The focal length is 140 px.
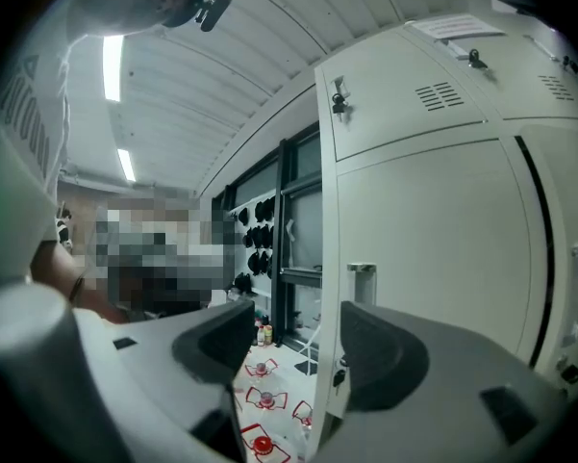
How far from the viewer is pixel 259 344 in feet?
3.662

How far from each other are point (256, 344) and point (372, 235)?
1458 mm

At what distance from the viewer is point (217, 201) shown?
3.399 metres

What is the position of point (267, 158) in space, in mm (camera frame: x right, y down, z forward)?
(-303, -1028, 1909)

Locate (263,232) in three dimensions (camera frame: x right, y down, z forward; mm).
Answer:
(-299, 11, 1655)

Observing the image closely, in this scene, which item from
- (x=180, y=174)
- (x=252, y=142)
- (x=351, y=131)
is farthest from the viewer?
(x=180, y=174)

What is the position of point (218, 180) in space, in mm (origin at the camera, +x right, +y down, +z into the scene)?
(-1393, -1006, 2642)

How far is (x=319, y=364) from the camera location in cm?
20.0

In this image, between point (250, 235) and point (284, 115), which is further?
point (250, 235)

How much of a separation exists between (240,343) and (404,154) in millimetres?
276

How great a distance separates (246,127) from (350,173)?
2041 millimetres

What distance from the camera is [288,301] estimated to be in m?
1.391

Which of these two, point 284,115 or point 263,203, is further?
point 263,203

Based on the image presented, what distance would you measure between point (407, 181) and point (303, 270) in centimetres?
107.2

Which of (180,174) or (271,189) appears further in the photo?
(180,174)

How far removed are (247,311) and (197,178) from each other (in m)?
3.871

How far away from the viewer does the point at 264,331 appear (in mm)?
1188

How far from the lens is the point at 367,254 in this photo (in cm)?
18.5

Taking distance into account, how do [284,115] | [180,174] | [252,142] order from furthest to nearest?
[180,174], [252,142], [284,115]

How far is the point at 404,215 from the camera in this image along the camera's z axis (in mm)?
155

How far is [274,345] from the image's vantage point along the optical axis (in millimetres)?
1160

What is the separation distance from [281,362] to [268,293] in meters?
0.735

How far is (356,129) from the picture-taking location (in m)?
0.220
